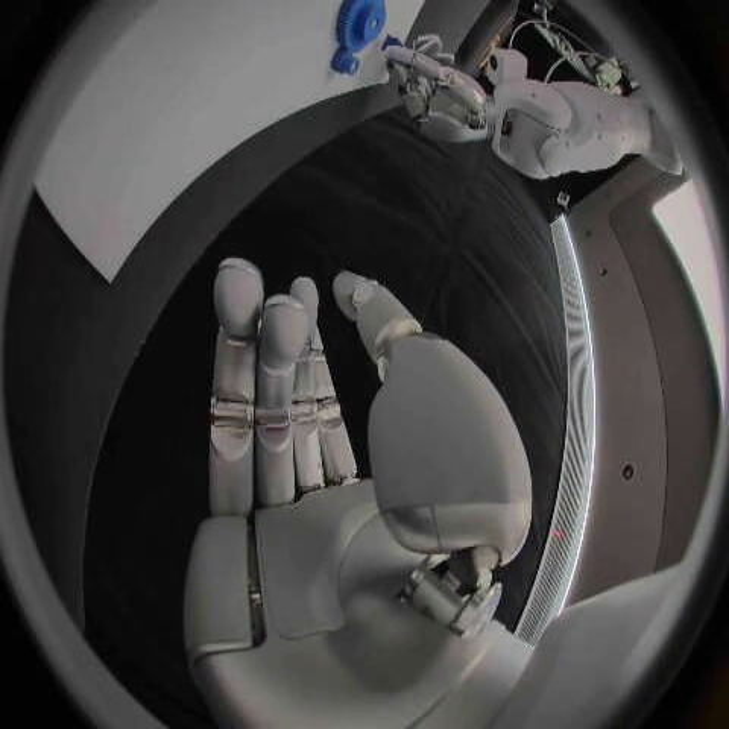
The point at (527, 356) is how far from the camera? In mm, please. Digits only. 1001
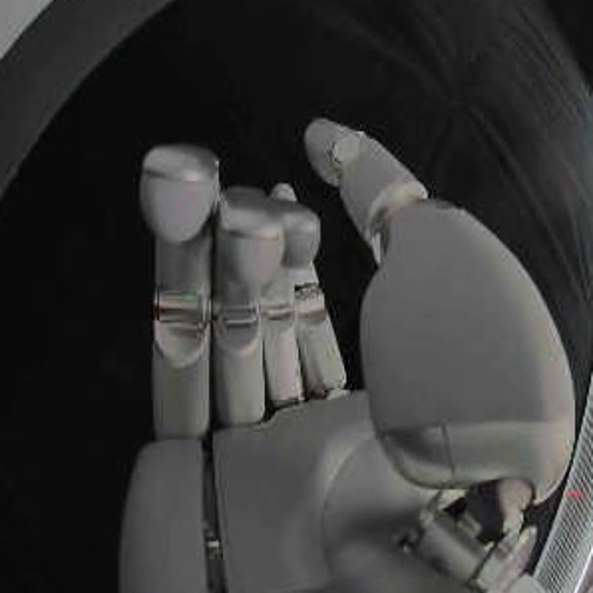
The point at (414, 34) is how far from the camera? In mm, please. Digits only. 680
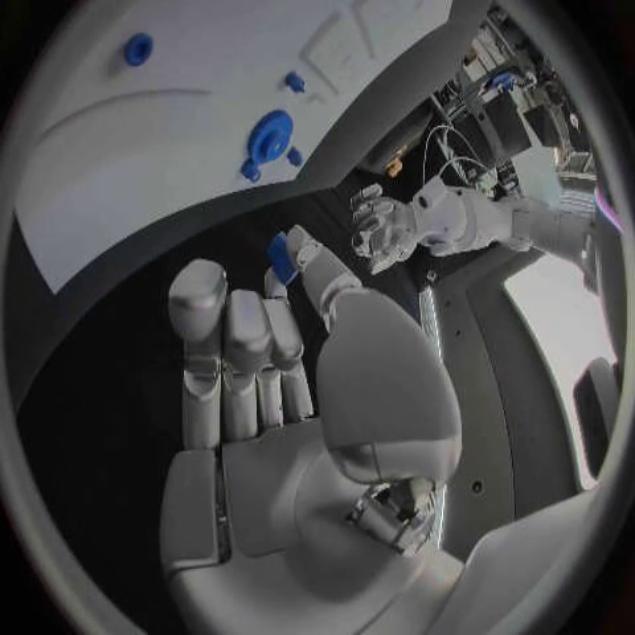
The point at (454, 269) is how far from the camera? In mm, please. Digits only. 2059
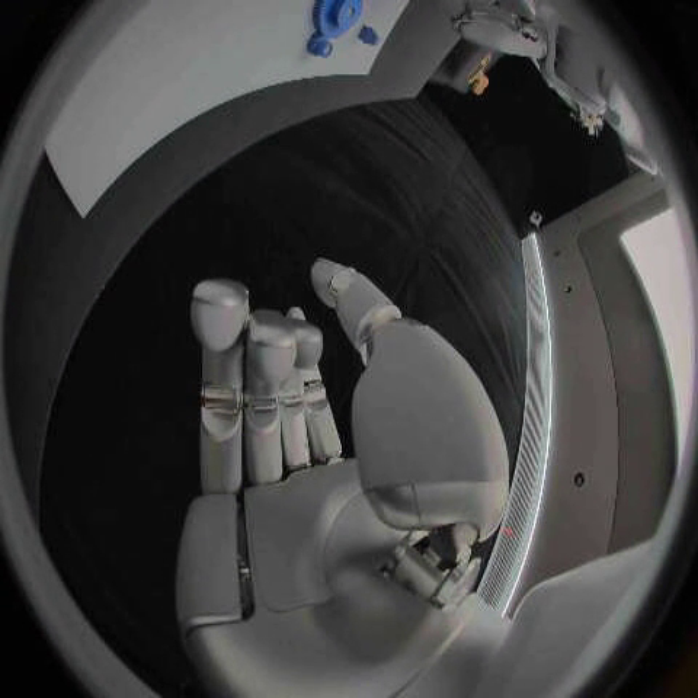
The point at (391, 246) is how far from the camera? In mm, please. Digits only. 817
